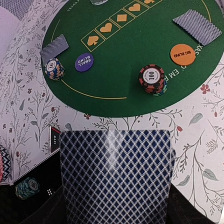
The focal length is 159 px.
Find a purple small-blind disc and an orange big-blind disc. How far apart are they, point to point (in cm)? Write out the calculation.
Purple small-blind disc: pixel (84, 62), depth ~ 33.5 cm
Orange big-blind disc: pixel (183, 53), depth ~ 27.3 cm
Gap across the image ~ 19.7 cm
Depth gap = 33.5 - 27.3 = 6.2 cm
Distance = sqrt(gap across the image**2 + depth gap**2) = sqrt(19.7**2 + 6.2**2) = 20.7 cm
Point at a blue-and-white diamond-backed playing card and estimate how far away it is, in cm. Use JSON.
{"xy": [115, 177], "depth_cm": 7.7}
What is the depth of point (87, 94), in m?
0.319
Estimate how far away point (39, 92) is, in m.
0.367
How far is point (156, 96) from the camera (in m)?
0.275
